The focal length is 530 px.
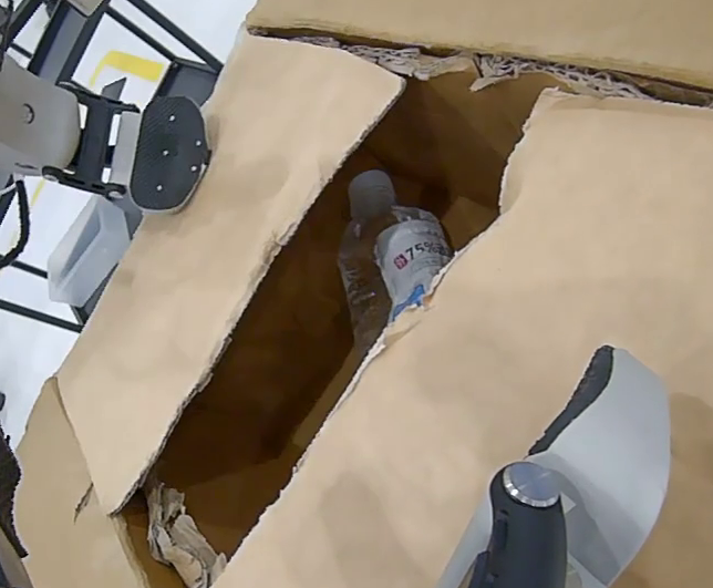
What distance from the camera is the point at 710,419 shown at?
11.6 cm

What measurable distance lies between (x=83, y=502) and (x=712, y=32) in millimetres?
292

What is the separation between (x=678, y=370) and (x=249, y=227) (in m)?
0.170

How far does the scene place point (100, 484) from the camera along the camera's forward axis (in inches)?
9.25

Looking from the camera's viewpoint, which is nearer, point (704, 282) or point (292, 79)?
point (704, 282)

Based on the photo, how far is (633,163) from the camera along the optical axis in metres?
0.143

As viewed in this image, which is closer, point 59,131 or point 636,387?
point 636,387

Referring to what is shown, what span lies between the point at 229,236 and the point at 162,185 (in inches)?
2.26

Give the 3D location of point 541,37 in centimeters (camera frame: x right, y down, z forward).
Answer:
(5.3, -7.6, 16.7)

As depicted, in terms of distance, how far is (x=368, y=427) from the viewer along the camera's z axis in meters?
0.163

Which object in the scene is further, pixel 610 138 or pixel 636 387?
pixel 610 138

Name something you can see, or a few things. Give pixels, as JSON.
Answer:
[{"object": "clear plastic bottle", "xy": [401, 257]}]

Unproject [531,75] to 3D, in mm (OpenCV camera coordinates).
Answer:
(52, -66, 172)

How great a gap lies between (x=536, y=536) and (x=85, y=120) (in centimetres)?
28.3

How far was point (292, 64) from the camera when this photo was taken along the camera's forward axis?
0.828 ft

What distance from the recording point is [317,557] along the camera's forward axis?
0.522ft

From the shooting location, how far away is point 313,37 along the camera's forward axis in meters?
0.252

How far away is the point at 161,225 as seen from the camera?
28.2 cm
